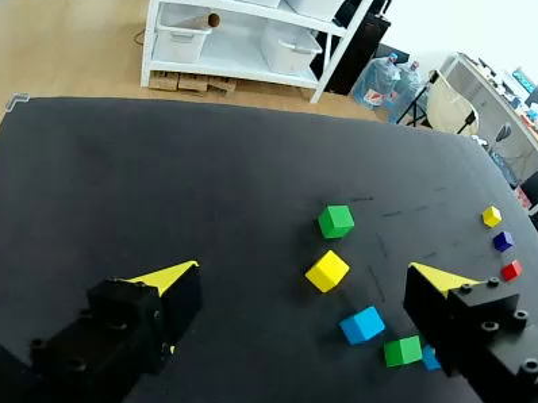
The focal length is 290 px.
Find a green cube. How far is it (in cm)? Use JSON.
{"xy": [335, 221], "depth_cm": 33.0}
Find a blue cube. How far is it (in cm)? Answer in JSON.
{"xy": [365, 325], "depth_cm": 25.1}
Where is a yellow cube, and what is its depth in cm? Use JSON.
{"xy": [330, 268], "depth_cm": 28.3}
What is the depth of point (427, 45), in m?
2.507
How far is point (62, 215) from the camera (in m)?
0.213
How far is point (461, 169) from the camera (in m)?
0.634
